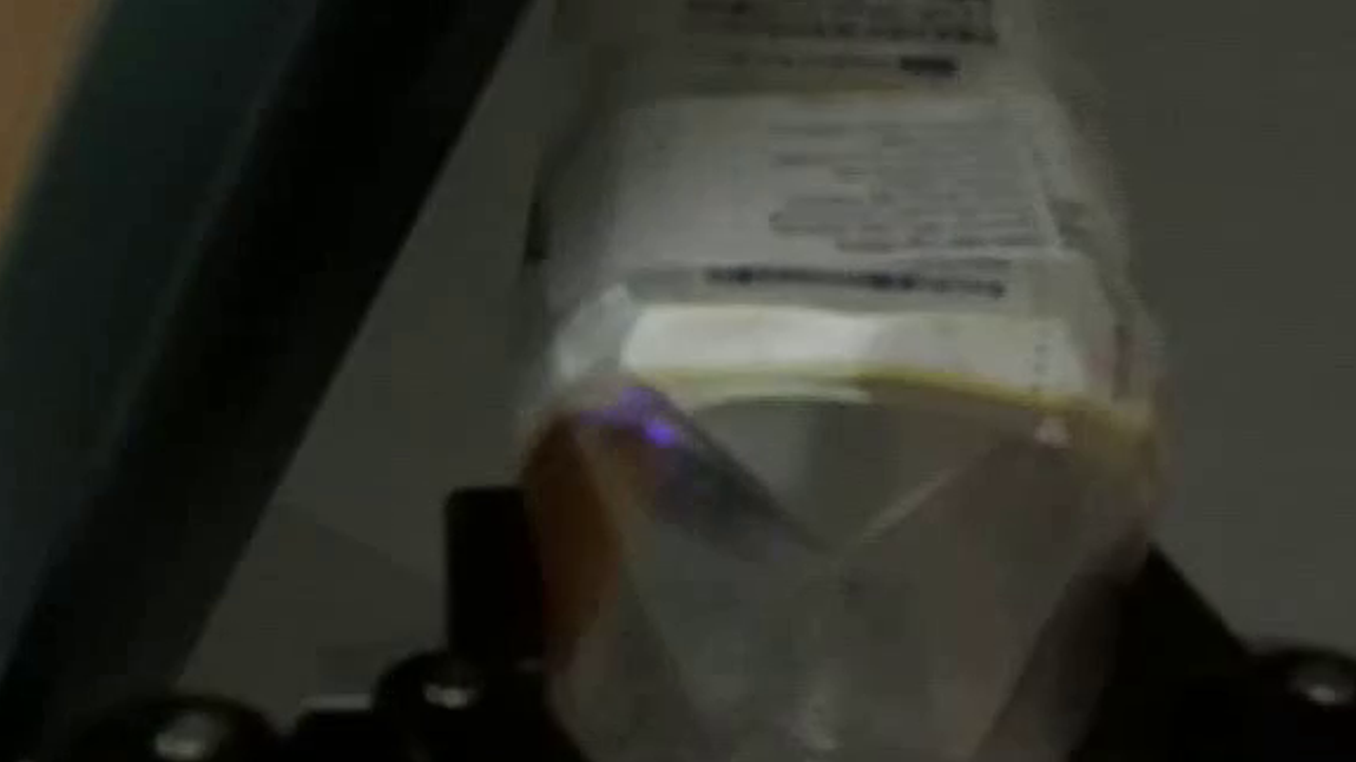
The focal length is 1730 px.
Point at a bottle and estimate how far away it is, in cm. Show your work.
Position in the image: (838, 397)
Edges: (538, 312), (1142, 312)
Apparent span = 1142 - 538 = 604 px
True span ≈ 5.0 cm
Depth = focal length · true span / apparent span = 1730 · 5.0 / 604 = 14.3 cm
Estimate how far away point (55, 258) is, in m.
0.12
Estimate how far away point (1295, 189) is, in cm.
41.9
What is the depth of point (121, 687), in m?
0.15
